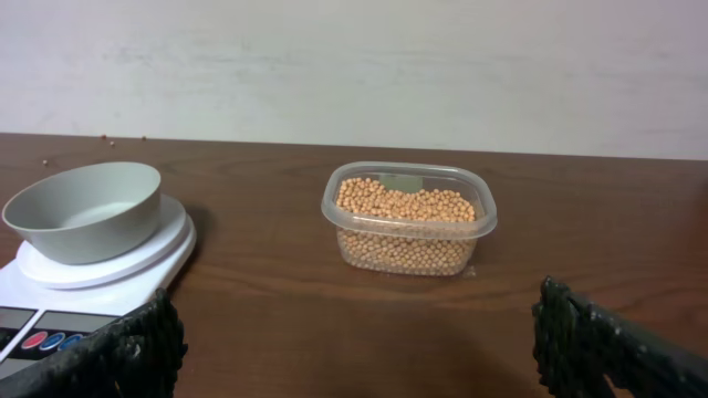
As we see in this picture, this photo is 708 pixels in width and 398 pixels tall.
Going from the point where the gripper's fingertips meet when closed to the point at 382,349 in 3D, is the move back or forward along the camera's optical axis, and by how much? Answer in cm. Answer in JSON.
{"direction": "forward", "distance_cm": 18.1}

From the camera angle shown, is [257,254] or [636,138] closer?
[257,254]

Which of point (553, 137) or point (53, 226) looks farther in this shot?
point (553, 137)

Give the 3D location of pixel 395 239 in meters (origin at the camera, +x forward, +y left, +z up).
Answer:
(0.314, -0.039, -0.037)

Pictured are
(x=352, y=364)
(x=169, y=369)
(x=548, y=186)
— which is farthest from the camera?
(x=548, y=186)

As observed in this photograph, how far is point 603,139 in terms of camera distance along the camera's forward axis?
23.13 inches

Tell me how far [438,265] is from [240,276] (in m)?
0.187

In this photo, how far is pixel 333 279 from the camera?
0.340m

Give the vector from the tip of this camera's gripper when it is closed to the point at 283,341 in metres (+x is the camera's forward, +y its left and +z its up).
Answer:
(0.188, 0.053, -0.079)

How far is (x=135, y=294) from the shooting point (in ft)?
0.966

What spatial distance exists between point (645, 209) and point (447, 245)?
0.323m

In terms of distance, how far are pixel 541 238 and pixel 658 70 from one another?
365 mm

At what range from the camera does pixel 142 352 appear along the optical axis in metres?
0.082

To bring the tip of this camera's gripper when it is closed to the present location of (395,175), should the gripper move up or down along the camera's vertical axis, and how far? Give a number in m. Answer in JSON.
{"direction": "up", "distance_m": 0.058}

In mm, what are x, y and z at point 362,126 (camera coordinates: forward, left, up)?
(604, -20, 118)

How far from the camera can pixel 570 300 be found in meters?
0.079

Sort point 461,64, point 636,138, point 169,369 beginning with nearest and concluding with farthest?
point 169,369 → point 461,64 → point 636,138

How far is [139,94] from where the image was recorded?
23.65 inches

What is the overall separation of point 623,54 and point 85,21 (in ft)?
2.660

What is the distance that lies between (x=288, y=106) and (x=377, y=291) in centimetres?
37.8

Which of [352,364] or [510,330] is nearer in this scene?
[352,364]

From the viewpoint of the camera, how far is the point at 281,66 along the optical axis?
56.2 centimetres

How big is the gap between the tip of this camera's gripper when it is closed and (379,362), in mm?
194

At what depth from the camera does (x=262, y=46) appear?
0.549m

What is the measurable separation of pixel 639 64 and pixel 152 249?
2.248ft

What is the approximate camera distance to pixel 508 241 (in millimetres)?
393

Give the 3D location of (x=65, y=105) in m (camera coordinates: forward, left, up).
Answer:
(0.621, 0.498, 0.160)
